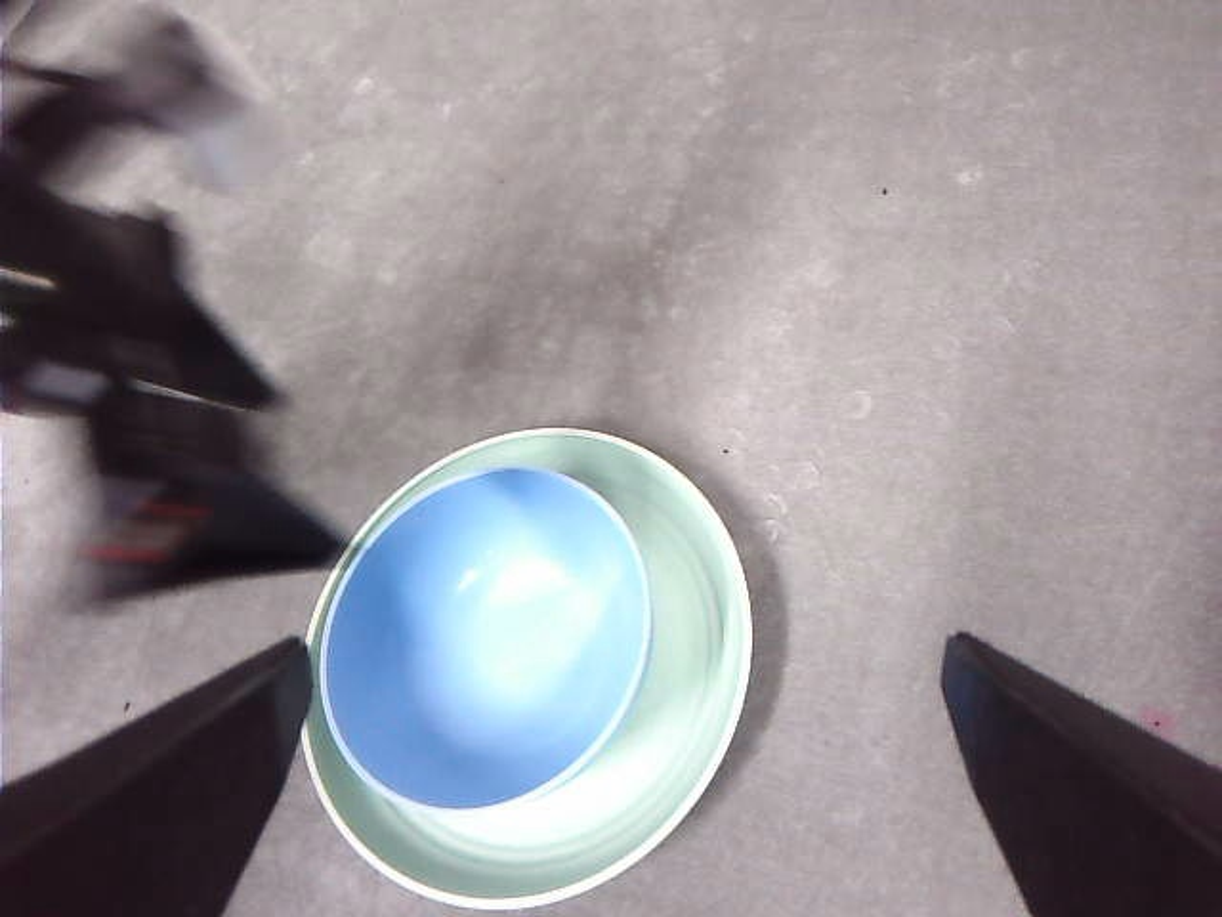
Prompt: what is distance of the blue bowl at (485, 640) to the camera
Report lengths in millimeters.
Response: 395 mm

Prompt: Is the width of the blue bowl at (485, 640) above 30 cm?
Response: No

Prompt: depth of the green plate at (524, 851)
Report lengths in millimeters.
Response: 350 mm

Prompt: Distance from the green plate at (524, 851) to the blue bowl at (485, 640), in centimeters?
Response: 9.1 cm

